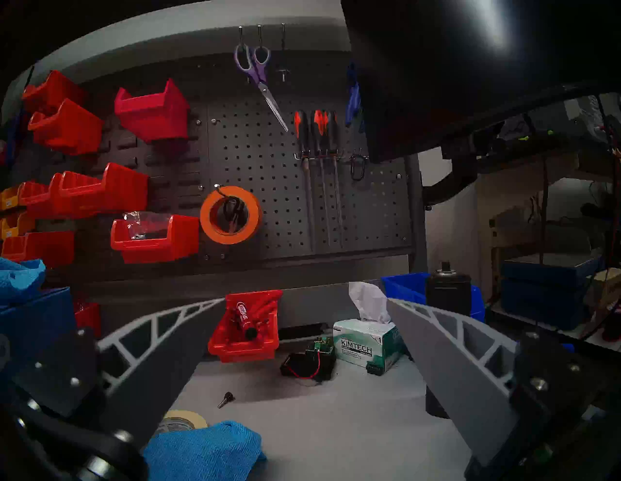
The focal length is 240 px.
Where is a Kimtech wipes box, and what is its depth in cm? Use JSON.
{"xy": [366, 346], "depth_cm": 43.7}
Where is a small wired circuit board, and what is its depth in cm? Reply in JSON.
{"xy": [320, 348], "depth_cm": 43.6}
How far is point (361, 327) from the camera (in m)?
0.463
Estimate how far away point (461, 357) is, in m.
0.065
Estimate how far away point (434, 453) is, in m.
0.222
